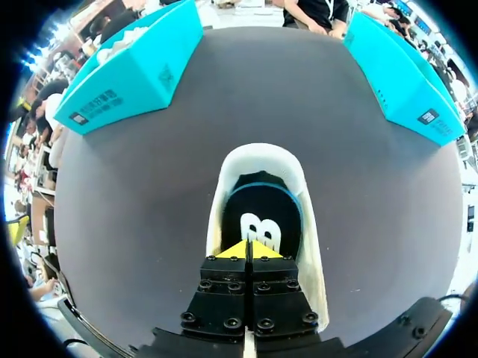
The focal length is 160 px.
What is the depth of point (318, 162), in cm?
19.5
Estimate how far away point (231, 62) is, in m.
0.240
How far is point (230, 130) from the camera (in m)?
0.209
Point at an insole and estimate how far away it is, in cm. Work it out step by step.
Pixel: (261, 212)
Opposite edges: (223, 214), (301, 223)
Span in the image = √((301 − 223)² + (223 − 214)²) = 79 px
Actual span ≈ 5.2 cm
Distance from the camera = focal length × actual span / span in the image = 160 × 5.2 / 79 = 10.5 cm
